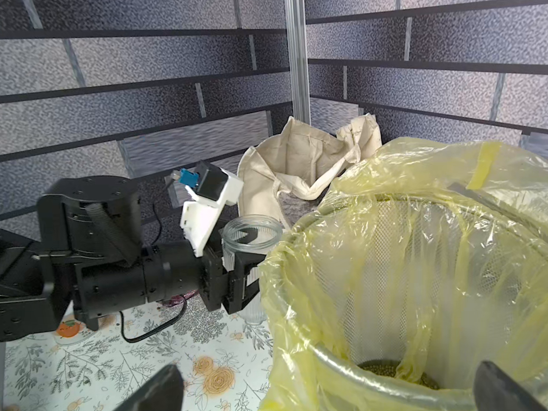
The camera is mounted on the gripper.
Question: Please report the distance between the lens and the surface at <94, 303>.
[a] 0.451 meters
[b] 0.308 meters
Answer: [b] 0.308 meters

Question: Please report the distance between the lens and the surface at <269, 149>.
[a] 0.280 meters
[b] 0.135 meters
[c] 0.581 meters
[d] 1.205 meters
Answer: [c] 0.581 meters

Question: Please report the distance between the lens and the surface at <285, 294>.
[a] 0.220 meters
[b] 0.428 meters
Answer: [a] 0.220 meters

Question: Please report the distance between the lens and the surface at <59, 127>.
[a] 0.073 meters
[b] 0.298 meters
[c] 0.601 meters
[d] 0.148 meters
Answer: [c] 0.601 meters

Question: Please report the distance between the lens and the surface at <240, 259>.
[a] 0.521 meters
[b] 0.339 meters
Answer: [b] 0.339 meters

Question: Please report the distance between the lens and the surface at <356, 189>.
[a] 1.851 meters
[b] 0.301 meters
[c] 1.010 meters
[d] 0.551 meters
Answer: [b] 0.301 meters

